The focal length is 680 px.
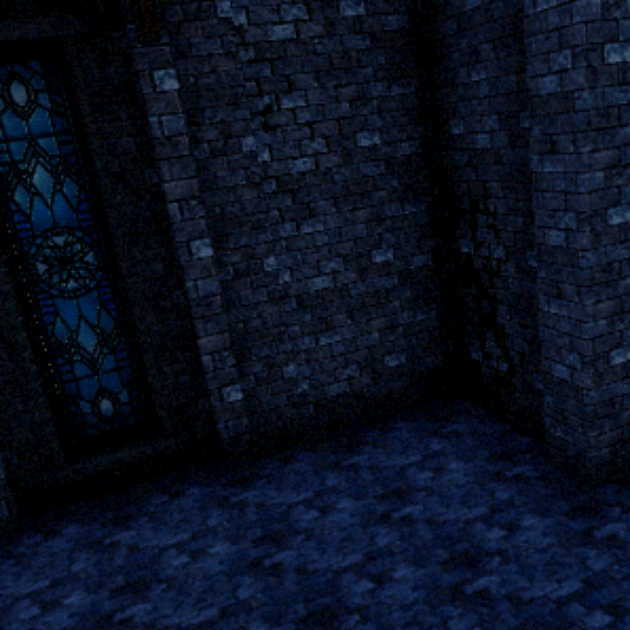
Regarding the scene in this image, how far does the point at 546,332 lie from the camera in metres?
7.40

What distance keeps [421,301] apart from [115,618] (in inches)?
226

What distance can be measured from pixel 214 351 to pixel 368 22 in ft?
15.1

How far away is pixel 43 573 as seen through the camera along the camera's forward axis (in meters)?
7.42

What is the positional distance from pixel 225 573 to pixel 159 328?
131 inches

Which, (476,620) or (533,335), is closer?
(476,620)

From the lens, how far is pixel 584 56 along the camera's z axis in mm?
6117

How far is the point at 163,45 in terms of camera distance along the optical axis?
799cm

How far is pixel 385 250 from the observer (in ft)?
31.0

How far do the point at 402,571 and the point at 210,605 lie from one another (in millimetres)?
1873

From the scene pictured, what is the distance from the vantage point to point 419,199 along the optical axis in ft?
31.1

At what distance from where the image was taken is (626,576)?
575 centimetres

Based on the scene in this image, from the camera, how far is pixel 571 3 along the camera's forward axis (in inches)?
239

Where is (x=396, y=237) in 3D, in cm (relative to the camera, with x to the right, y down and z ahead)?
(117, -105, 947)

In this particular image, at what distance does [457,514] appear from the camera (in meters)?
7.14

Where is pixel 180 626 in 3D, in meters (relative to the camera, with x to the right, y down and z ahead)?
(-1.22, 2.89, 6.17)

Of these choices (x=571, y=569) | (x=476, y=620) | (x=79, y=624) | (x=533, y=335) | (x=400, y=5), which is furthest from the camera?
(x=400, y=5)

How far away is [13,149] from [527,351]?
21.4ft

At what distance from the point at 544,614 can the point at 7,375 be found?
654 cm

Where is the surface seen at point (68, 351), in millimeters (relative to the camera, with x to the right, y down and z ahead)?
(-3059, 496, 8738)

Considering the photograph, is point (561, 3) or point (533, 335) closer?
point (561, 3)

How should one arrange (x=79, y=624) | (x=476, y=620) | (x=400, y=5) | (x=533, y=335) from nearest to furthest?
(x=476, y=620), (x=79, y=624), (x=533, y=335), (x=400, y=5)

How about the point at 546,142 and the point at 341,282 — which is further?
the point at 341,282
